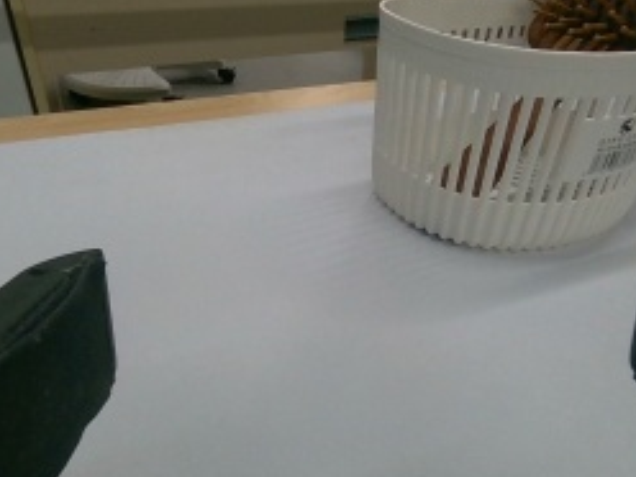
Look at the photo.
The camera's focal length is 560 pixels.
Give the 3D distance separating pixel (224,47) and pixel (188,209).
1239 millimetres
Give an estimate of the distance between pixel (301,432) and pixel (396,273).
98 millimetres
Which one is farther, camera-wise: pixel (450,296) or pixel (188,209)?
pixel (188,209)
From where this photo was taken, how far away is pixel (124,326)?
226 millimetres
